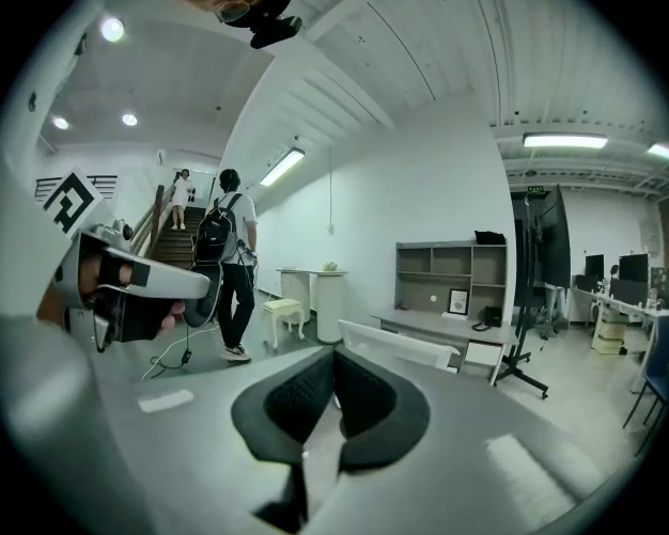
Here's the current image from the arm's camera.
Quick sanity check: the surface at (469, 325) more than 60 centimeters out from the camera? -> Yes.
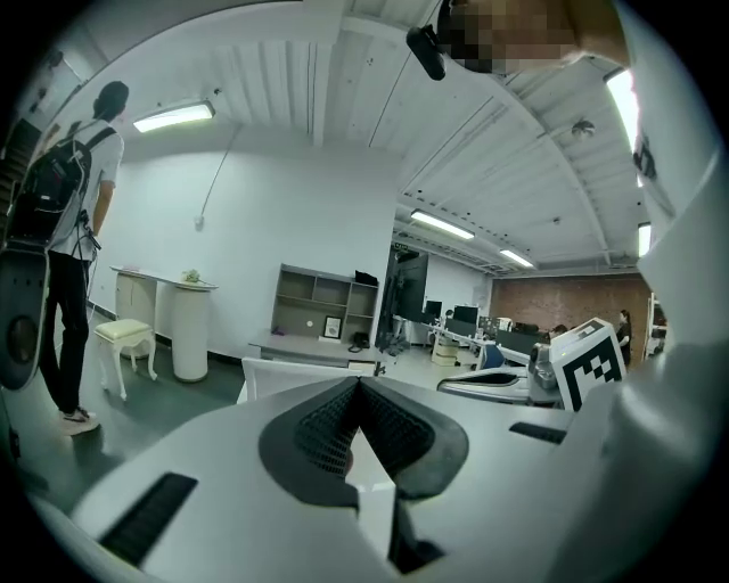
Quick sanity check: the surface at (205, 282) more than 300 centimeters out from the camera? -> No.
